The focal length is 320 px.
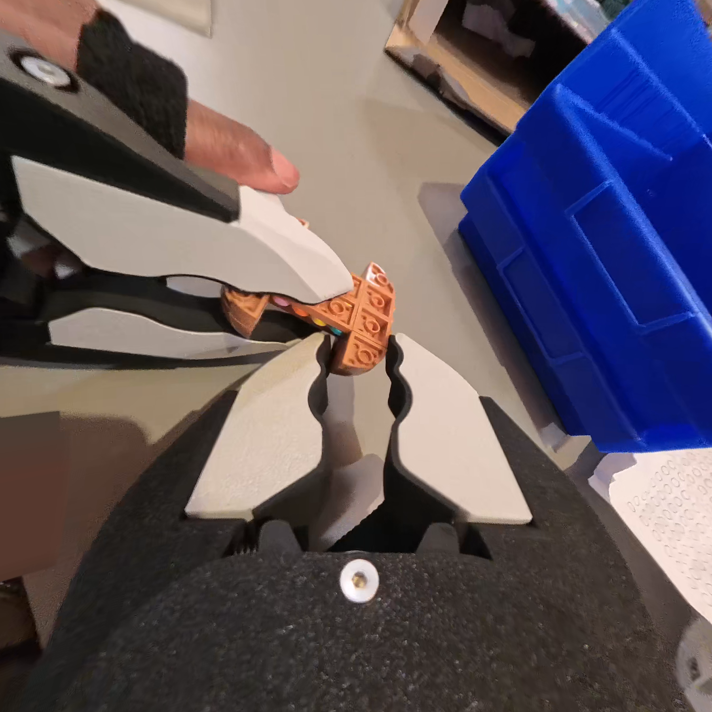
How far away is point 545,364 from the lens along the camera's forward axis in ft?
0.745

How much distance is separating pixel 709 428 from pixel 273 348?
0.211 metres

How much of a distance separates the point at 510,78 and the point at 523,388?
0.445 metres

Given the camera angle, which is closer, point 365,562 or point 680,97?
point 365,562

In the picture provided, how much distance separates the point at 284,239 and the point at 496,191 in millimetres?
184

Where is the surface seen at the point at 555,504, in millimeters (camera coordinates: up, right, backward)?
(-31, 41, -65)

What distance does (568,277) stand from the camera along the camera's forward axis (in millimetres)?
191

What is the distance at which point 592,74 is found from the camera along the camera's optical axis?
173mm

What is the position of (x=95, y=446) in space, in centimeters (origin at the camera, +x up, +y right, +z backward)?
(-3.4, -9.8, -12.2)

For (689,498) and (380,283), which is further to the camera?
(689,498)

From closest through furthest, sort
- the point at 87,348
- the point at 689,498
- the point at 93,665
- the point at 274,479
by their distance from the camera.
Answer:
the point at 93,665 < the point at 274,479 < the point at 87,348 < the point at 689,498

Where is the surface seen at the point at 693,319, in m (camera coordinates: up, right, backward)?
(0.017, 0.159, -0.147)

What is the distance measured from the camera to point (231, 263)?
0.300 ft

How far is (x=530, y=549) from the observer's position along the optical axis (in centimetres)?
5.8

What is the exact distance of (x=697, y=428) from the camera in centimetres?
15.6

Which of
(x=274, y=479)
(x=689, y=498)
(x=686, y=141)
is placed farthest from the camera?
(x=686, y=141)

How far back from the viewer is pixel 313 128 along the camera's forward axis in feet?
0.774

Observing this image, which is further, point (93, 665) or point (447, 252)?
point (447, 252)

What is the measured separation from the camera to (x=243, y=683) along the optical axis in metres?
0.040

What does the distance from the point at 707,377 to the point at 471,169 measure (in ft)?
0.836

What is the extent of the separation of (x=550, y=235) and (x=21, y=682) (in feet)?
0.974

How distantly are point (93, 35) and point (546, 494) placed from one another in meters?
0.141

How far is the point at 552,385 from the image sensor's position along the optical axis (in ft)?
0.749
